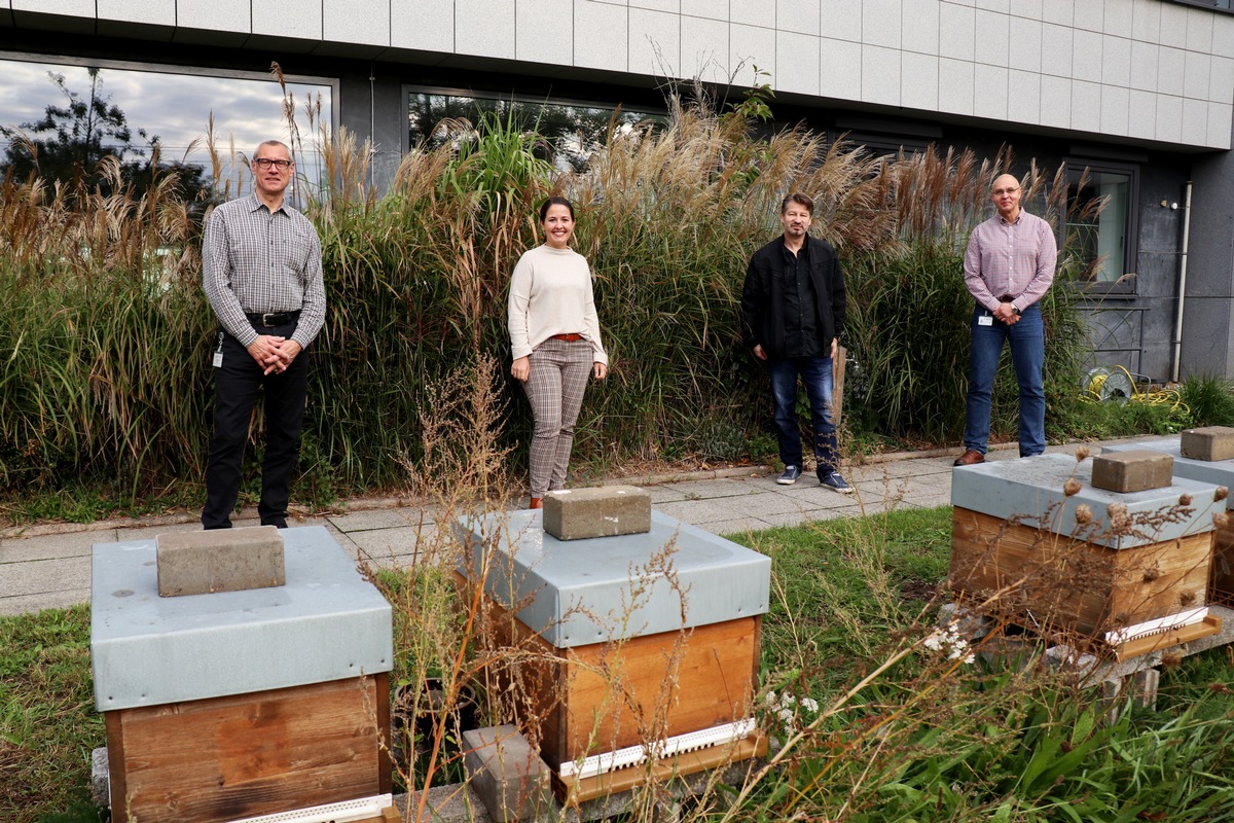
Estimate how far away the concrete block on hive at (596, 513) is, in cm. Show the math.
Opposite edges: (542, 517), (651, 508)
Physical size ≈ 26.0 cm
Size in pixels = √((651 - 542)² + (517 - 508)²) = 109 px
Focal length ≈ 1000 px
Distance from the camera = focal length × physical size / size in pixels = 1000 × 26.0 / 109 = 238.5 cm
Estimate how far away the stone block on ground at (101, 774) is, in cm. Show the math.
Opposite edges: (99, 746), (100, 807)
Physical size ≈ 12.9 cm
Size in pixels = √((100 - 99)² + (807 - 746)²) = 61 px
Distance from the camera = focal length × physical size / size in pixels = 1000 × 12.9 / 61 = 211.5 cm
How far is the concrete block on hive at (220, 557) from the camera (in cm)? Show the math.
Opposite edges: (156, 567), (284, 556)
Physical size ≈ 24.1 cm
Size in pixels = √((284 - 156)² + (567 - 556)²) = 128 px
Distance from the camera = focal length × physical size / size in pixels = 1000 × 24.1 / 128 = 188.3 cm
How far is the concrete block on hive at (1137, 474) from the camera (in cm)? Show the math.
Opposite edges: (1091, 471), (1173, 471)
Physical size ≈ 23.2 cm
Size in pixels = 1173 - 1091 = 82 px
Distance from the camera = focal length × physical size / size in pixels = 1000 × 23.2 / 82 = 282.9 cm
